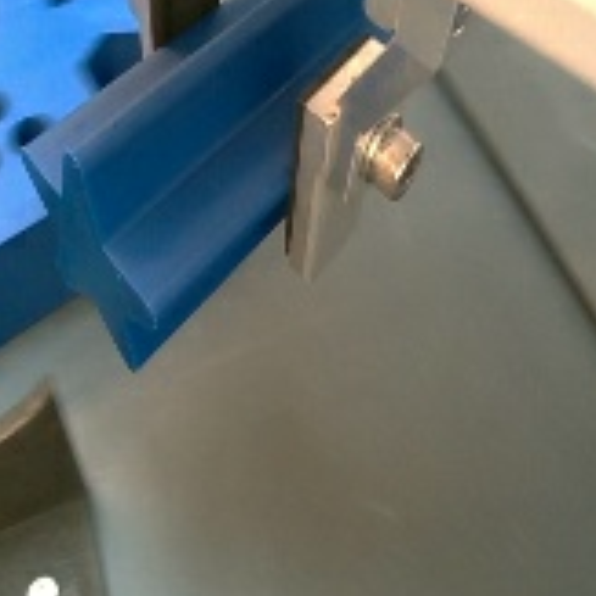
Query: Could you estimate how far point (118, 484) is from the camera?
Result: 0.235m
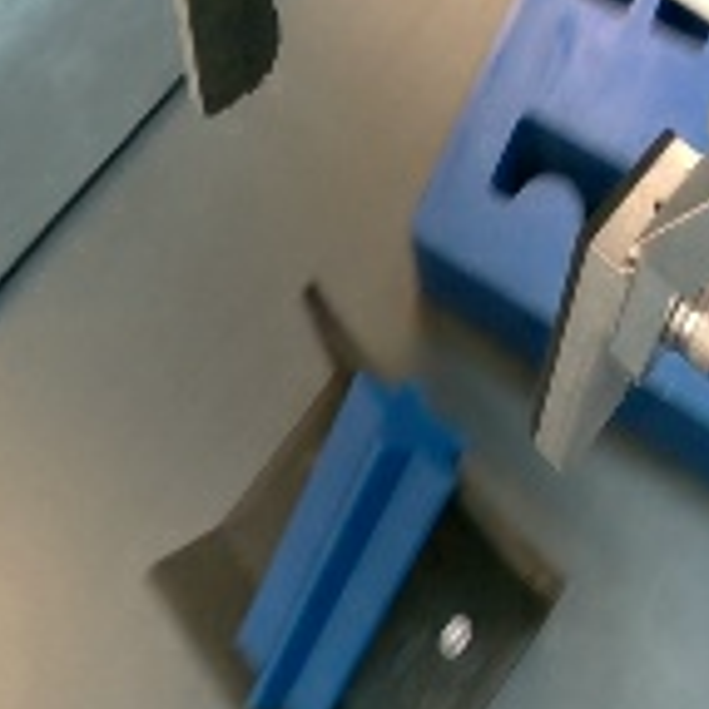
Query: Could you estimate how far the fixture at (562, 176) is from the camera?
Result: 0.335m
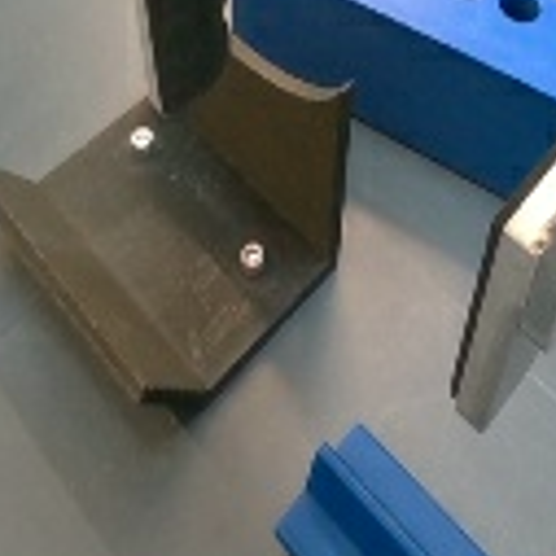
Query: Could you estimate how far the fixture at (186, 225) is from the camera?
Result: 0.305m
